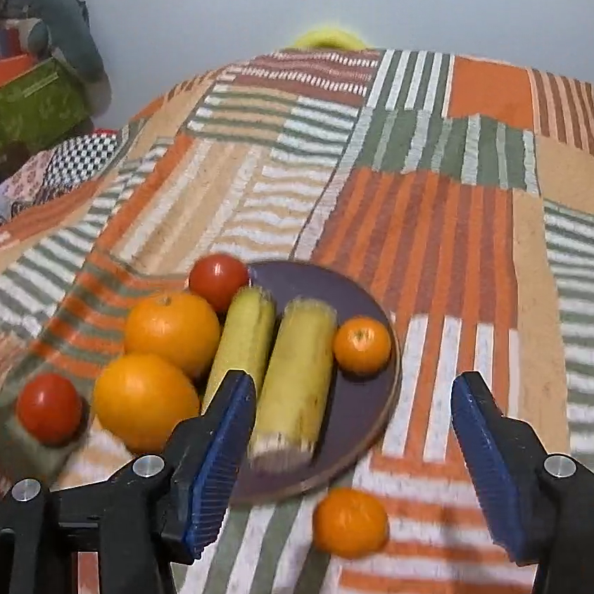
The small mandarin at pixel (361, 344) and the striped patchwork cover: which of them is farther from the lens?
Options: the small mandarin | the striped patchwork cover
the striped patchwork cover
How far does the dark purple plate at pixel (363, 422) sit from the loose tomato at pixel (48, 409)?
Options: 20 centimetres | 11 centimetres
20 centimetres
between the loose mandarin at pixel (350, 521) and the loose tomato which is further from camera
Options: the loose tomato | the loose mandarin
the loose tomato
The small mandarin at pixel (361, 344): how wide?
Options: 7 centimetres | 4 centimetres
4 centimetres
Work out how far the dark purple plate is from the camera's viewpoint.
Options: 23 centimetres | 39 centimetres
23 centimetres
